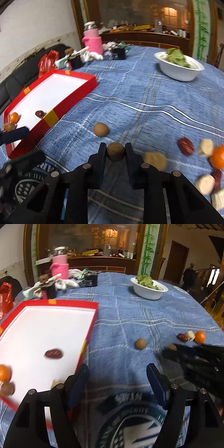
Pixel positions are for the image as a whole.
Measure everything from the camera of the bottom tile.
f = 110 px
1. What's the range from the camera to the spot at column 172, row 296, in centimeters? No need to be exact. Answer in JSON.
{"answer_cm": 42}
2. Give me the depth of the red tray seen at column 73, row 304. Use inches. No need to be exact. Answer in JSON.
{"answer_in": 10}
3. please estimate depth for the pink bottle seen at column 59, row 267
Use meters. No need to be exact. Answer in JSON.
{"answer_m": 0.34}
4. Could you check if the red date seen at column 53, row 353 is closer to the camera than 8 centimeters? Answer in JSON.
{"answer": false}
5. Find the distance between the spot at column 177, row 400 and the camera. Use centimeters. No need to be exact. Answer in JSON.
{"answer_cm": 5}
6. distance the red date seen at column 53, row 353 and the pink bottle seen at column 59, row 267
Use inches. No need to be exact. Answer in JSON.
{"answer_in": 15}
